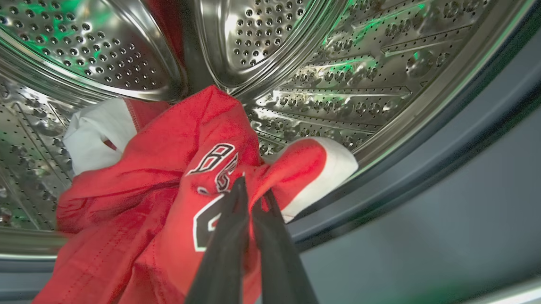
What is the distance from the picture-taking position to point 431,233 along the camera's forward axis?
0.116m

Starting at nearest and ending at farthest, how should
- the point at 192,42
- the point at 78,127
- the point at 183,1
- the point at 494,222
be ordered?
the point at 494,222, the point at 78,127, the point at 183,1, the point at 192,42

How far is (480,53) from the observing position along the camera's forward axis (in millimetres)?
104

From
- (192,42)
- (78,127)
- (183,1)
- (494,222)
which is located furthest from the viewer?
(192,42)

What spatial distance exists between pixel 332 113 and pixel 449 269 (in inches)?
8.21

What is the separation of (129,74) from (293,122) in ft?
0.843

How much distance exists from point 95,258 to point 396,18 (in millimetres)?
334

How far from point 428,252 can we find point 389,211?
0.026 meters

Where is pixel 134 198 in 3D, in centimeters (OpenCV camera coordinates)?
(-9.3, 3.2, 15.2)

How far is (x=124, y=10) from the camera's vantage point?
26.0 centimetres

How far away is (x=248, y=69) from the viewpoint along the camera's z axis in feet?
1.226

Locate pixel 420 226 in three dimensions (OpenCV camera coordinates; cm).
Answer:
(7.5, 3.8, 12.0)

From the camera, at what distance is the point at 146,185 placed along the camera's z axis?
146 millimetres

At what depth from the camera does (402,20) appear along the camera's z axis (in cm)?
23.8

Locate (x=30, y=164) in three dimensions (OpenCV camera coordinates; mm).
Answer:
(-264, 15, 229)

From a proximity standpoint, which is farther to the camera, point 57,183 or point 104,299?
point 57,183

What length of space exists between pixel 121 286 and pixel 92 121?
0.634ft

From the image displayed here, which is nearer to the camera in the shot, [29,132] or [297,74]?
[29,132]

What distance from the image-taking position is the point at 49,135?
254 millimetres

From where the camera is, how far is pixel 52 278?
0.118 meters

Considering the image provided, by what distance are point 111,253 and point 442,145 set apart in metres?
0.188

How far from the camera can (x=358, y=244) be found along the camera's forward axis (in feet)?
0.457

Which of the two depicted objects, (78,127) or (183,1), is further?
(183,1)
